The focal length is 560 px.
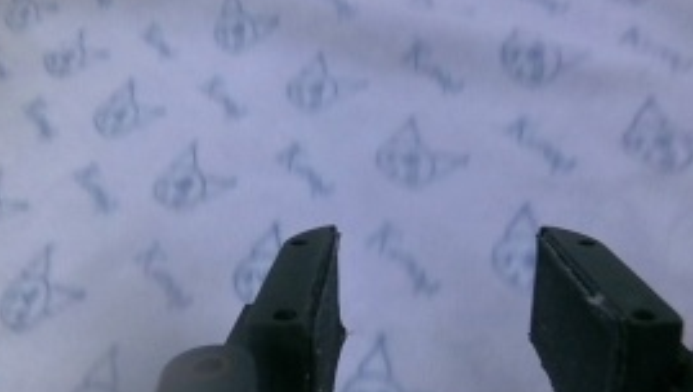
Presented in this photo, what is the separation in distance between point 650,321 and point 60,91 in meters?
0.258

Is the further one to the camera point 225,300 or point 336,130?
point 336,130

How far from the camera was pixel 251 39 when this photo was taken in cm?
25.0

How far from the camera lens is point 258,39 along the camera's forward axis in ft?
0.818

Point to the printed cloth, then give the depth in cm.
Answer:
[359, 96], 21.7 cm

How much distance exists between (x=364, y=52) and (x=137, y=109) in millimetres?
96

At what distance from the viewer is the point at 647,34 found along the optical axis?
0.204m

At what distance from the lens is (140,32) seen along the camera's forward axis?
271mm

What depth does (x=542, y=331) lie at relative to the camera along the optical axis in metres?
0.093

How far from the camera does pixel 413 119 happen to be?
0.670 ft

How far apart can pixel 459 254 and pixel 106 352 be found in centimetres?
11.3

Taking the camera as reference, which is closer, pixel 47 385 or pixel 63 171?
pixel 47 385

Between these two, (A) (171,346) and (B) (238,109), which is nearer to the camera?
(A) (171,346)

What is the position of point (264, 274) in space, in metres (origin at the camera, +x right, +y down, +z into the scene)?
(-0.026, 0.025, 0.180)

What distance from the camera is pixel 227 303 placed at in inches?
6.93

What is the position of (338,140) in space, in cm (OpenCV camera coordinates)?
(-0.2, -2.0, 20.6)

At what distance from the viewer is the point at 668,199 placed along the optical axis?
163 mm
